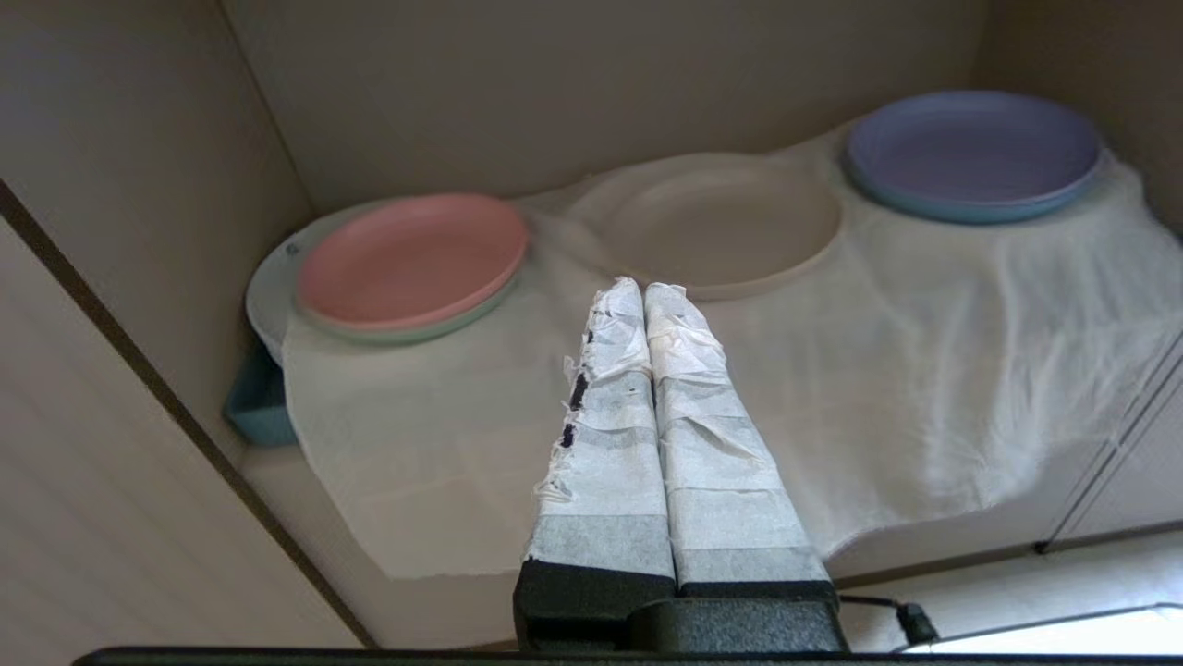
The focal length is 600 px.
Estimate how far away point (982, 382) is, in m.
0.481
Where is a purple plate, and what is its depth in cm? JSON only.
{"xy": [963, 146], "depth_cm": 57.4}
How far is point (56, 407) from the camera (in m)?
0.391
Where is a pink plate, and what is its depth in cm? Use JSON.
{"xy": [412, 265], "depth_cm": 54.4}
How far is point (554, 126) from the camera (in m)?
0.688
